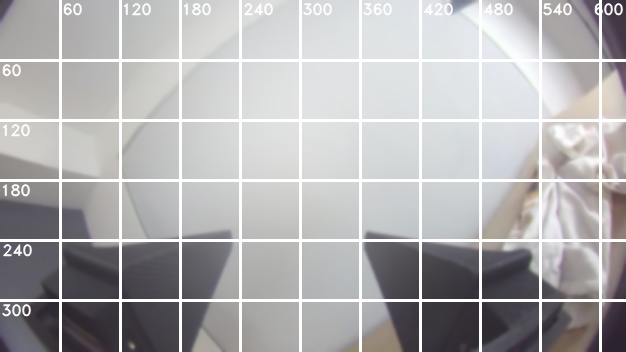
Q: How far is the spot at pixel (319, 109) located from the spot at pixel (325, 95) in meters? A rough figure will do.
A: 0.06 m.
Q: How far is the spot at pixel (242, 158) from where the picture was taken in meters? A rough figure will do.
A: 0.77 m.
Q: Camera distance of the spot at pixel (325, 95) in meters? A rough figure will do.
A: 0.74 m.
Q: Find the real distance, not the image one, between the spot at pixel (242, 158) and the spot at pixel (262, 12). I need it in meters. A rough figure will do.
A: 0.77 m.
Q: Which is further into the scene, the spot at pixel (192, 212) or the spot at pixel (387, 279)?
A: The spot at pixel (192, 212).
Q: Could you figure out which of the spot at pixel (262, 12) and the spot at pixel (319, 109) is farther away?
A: The spot at pixel (262, 12).
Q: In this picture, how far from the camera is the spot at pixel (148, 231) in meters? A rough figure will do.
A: 0.82 m.
